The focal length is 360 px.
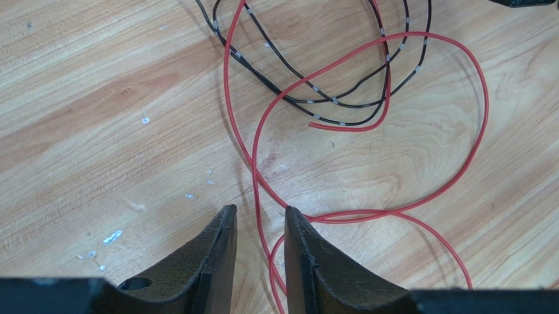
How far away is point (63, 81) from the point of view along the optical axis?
0.515ft

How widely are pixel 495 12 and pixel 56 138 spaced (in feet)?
0.80

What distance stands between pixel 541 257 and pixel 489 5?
14.6 cm

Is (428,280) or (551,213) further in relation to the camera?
(551,213)

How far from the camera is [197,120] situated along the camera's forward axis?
0.556ft

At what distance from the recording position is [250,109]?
176mm

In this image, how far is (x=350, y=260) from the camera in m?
0.09

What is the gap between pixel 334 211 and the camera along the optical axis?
180 mm

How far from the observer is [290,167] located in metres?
0.18

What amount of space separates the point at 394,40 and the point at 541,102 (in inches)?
3.83

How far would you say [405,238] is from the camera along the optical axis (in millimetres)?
188

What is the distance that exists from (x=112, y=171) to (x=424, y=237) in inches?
6.19

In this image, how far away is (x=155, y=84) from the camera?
16.7cm

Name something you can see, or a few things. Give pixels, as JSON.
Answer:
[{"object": "thin red cable", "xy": [424, 33]}]

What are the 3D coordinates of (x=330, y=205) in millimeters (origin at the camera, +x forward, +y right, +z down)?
(180, 25, 24)

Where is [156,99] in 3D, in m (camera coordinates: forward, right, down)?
(0.166, -0.057, -0.026)

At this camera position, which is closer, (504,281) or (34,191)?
(34,191)

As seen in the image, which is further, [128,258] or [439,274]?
[439,274]
